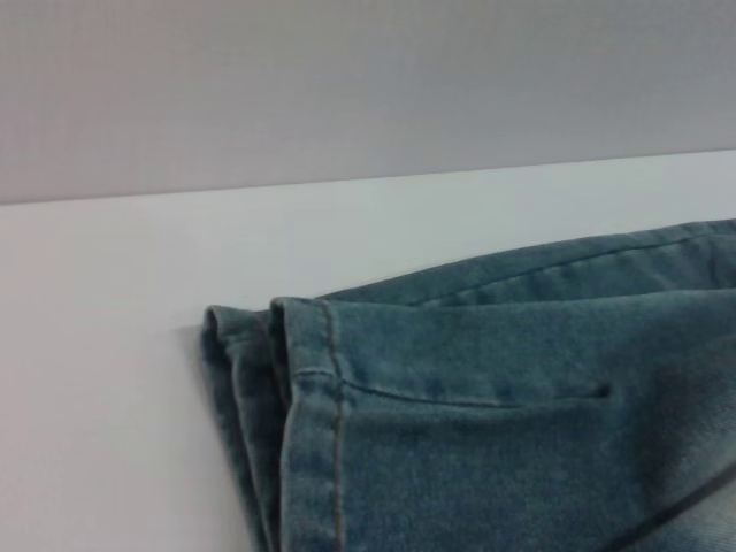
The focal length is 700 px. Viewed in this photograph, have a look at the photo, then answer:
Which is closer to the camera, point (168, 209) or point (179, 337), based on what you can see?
point (179, 337)

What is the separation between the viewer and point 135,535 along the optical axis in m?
0.19

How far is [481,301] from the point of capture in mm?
278

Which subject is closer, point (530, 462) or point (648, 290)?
point (530, 462)

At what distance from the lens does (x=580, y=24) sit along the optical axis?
1.085 ft

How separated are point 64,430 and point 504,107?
249mm

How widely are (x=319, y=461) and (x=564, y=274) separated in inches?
5.97

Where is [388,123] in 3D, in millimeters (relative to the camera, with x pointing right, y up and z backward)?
(13, 72, -324)

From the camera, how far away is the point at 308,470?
0.20m

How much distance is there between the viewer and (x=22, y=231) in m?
0.26

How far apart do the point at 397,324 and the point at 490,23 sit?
0.485 feet

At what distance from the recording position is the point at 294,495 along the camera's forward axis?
197 millimetres

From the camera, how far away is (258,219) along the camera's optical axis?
0.991 feet

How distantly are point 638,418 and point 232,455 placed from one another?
0.14 meters

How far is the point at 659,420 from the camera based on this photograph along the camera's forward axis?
0.25 metres

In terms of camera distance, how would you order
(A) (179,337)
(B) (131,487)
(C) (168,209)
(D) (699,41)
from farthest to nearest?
(D) (699,41) > (C) (168,209) > (A) (179,337) > (B) (131,487)

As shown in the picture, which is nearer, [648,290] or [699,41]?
[648,290]

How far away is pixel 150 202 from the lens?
293 mm

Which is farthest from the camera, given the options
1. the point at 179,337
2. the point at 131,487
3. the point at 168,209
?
the point at 168,209

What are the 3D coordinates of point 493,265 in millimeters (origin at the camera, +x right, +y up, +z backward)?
(56, 6, -296)

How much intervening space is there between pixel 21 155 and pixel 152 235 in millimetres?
54

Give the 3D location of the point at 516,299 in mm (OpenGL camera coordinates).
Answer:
(64, -8, -285)
